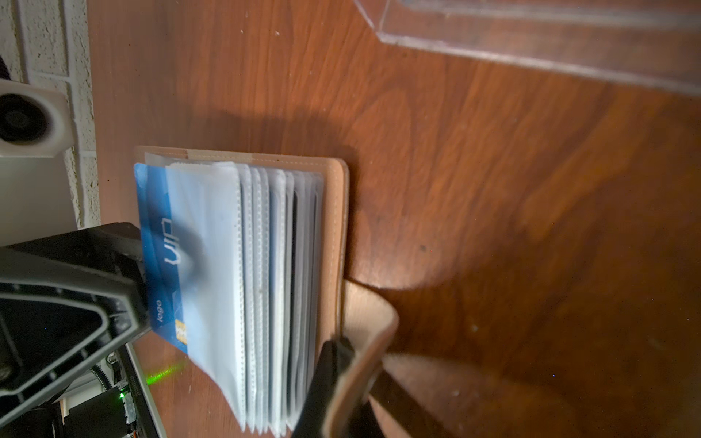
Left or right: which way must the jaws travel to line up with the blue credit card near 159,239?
left
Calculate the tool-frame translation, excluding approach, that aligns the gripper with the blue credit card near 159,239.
left: 0.090 m, up: 0.023 m
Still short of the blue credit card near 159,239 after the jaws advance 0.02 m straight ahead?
yep
